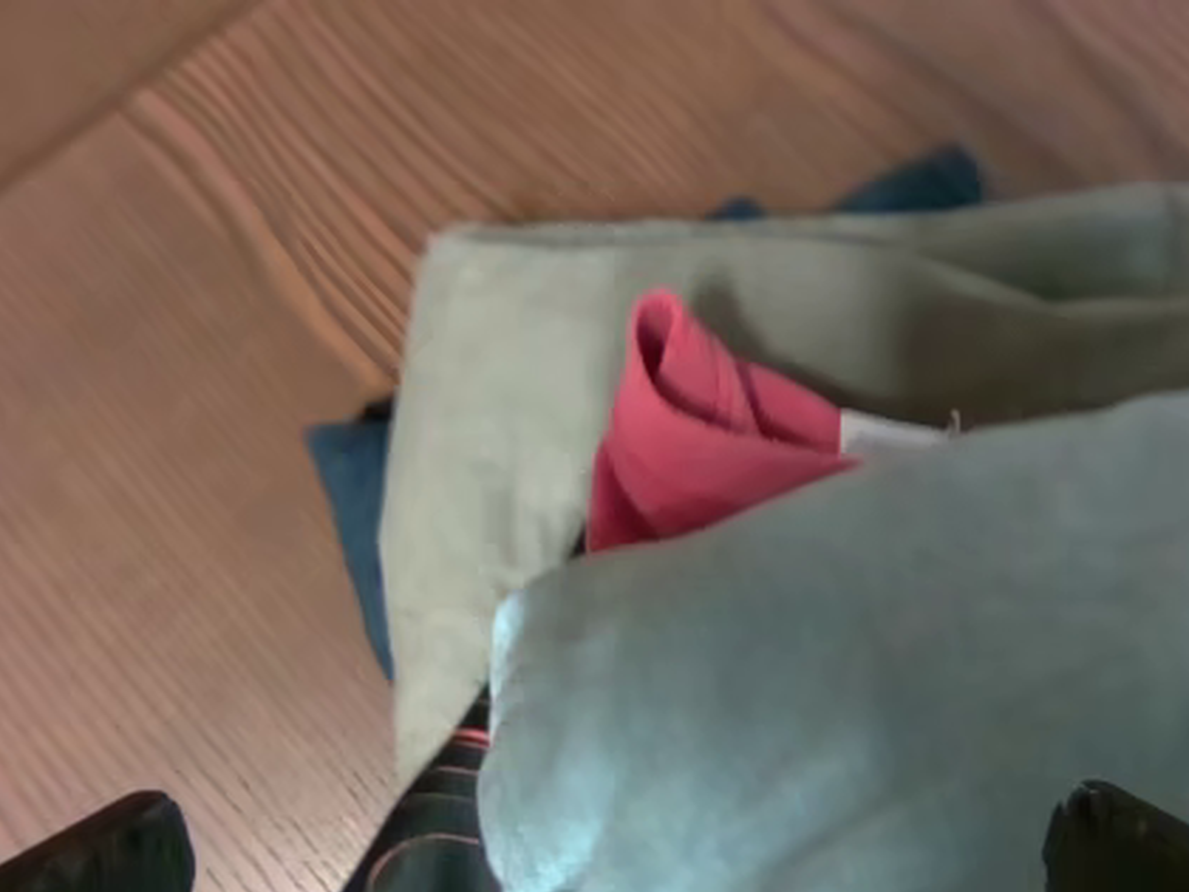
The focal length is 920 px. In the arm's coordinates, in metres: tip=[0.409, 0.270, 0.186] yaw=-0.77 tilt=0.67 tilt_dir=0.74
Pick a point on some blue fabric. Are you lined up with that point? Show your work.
Blue fabric: pixel (932, 185)
Spot straight below the gripper: (596, 781)
Offset right in the picture ≈ 0.117 m
Offset up in the picture ≈ 0.193 m
Picture right, in the arm's axes = (cos(yaw), sin(yaw)) = (cos(-0.77), sin(-0.77)) = (0.718, -0.696)
Picture up, in the arm's axes = (-sin(yaw), cos(yaw)) = (0.696, 0.718)
Move = offset right · picture right + offset up · picture up = 0.117 · (0.718, -0.696) + 0.193 · (0.696, 0.718) = (0.218, 0.057) m
Target = tip + move = (0.409, 0.270) + (0.218, 0.057) = (0.627, 0.327) m
Length of the move = √(0.218² + 0.057²) = 0.225 m
Lined up (within 0.02 m)? 0.225 ≥ 0.02, so no
